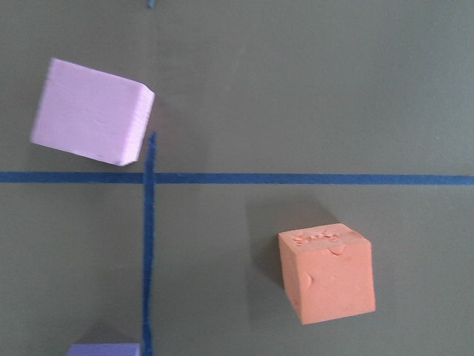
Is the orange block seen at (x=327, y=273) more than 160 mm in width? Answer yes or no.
no
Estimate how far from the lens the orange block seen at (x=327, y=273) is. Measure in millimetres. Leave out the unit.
264
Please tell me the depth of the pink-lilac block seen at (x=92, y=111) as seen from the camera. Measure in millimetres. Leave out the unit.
233
